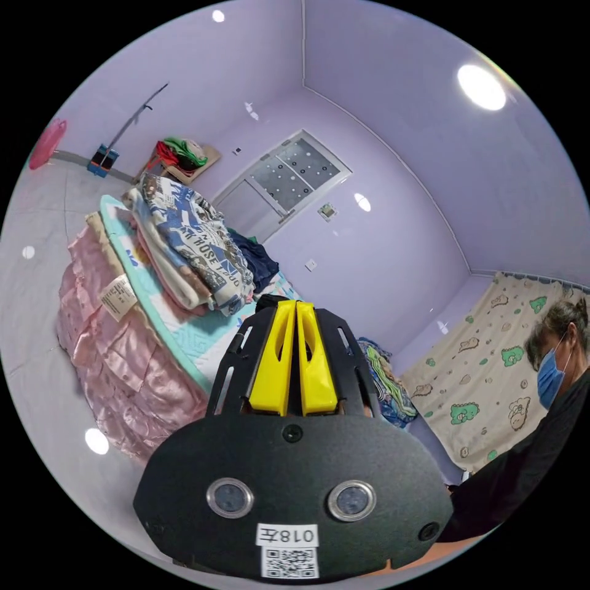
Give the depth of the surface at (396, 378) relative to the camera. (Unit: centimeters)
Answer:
Around 152.9 centimeters.
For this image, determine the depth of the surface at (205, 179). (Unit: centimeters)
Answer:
Maybe 183.0 centimeters.
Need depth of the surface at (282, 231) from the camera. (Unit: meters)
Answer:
Around 1.949 meters.
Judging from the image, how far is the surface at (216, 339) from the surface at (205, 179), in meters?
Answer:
Just about 2.513 meters.
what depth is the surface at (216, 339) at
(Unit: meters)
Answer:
Looks like 0.351 meters.
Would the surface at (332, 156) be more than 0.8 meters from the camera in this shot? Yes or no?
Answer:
Yes.
